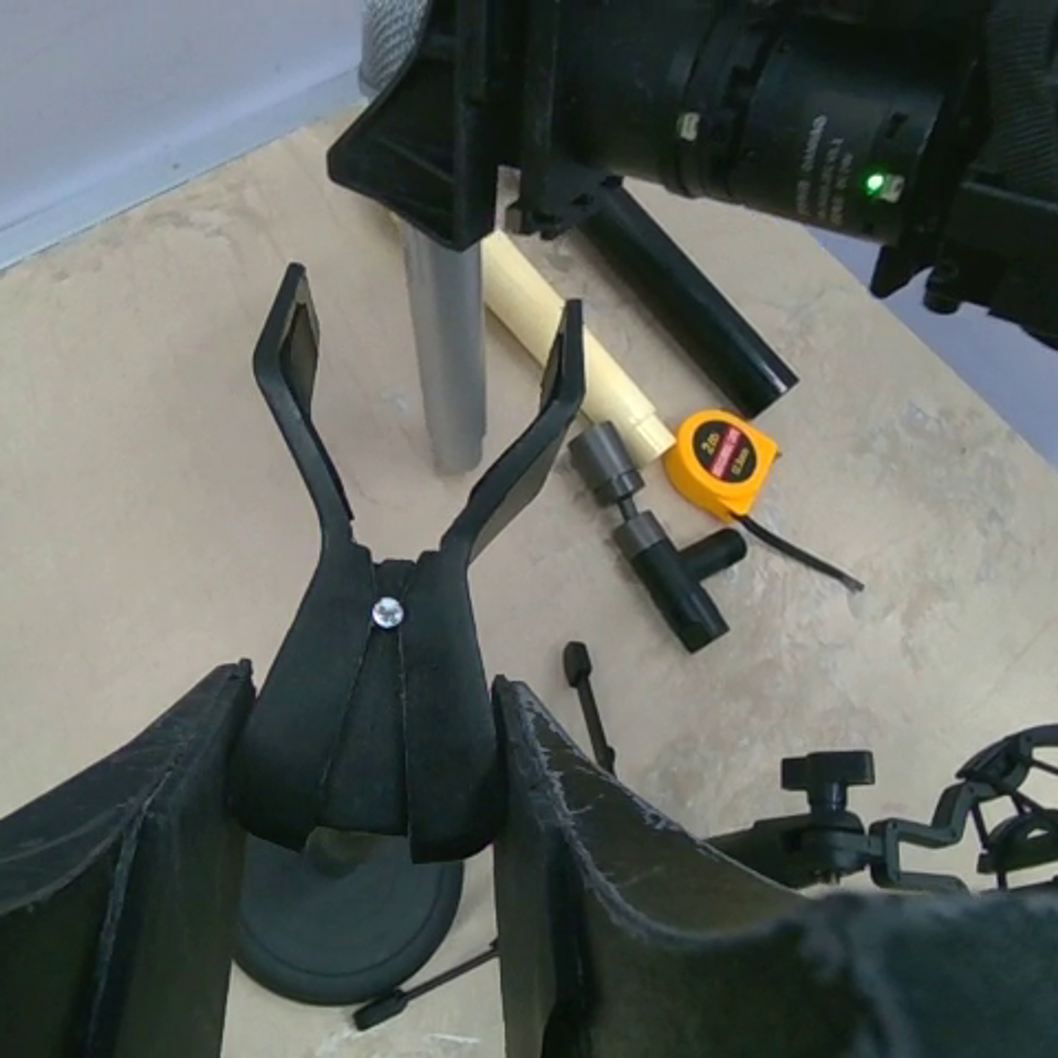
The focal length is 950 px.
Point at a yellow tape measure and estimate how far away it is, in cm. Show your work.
Pixel: (719, 461)
Opposite edges: (677, 438), (764, 487)
Apparent size = √((764 − 677)² + (487 − 438)²) = 100 px
Actual size ≈ 5.6 cm
Distance from the camera = focal length × actual size ÷ apparent size = 950 × 5.6 ÷ 100 = 53.2 cm
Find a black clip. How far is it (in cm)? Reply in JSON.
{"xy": [369, 748], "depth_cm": 12.1}
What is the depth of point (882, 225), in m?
0.26
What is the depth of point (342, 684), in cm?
12.6
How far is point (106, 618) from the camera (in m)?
0.43
